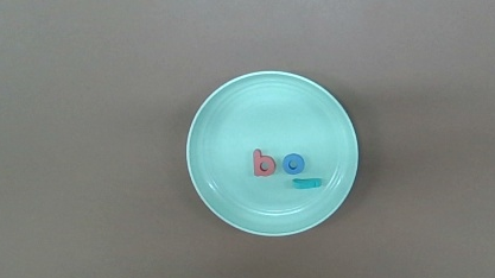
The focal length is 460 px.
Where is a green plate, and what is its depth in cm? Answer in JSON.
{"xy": [280, 114], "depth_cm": 54.2}
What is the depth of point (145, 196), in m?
0.570
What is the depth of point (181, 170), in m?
0.563
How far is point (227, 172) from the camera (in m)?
0.556
